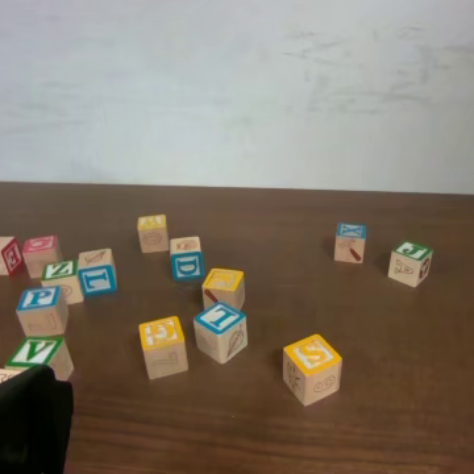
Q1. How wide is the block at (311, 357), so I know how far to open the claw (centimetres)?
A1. about 4.3 cm

